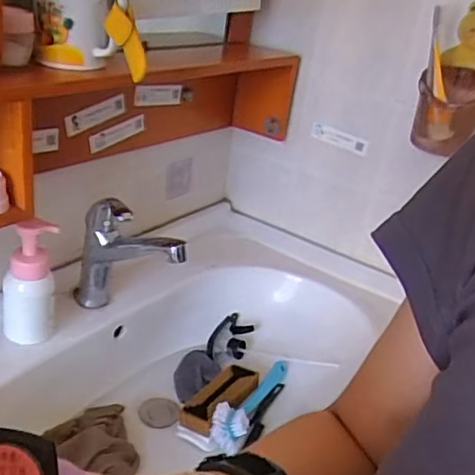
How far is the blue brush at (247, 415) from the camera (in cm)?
81.1
